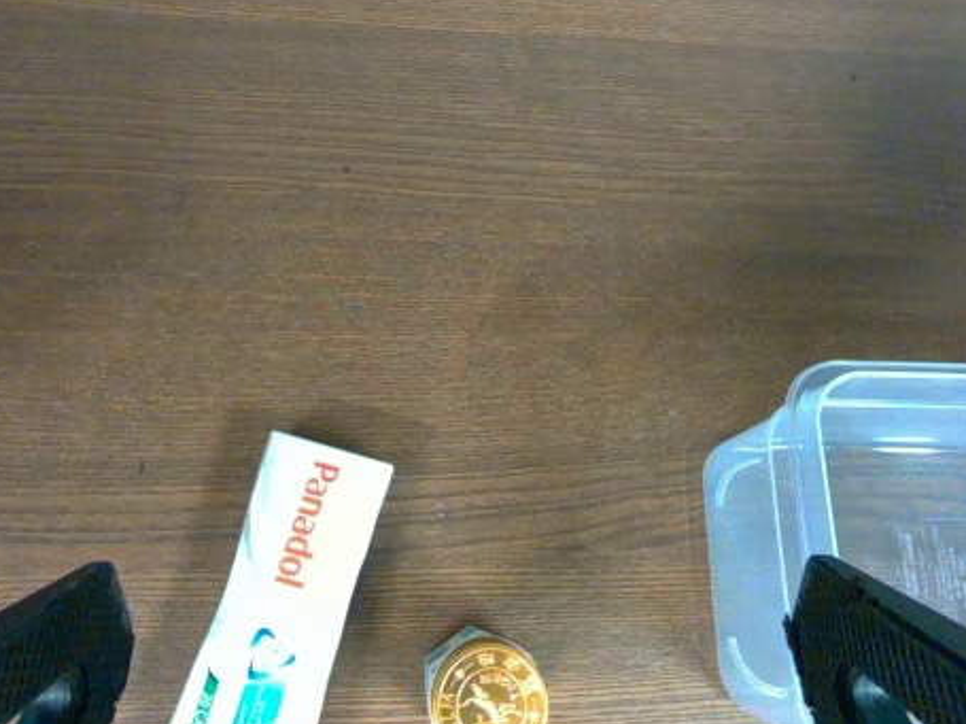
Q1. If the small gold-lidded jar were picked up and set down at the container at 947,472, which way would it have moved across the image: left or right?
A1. right

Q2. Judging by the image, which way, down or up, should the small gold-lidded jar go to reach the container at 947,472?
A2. up

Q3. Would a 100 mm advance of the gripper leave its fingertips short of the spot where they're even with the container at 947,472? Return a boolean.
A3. true

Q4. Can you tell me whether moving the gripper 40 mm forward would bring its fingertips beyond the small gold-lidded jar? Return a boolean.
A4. false

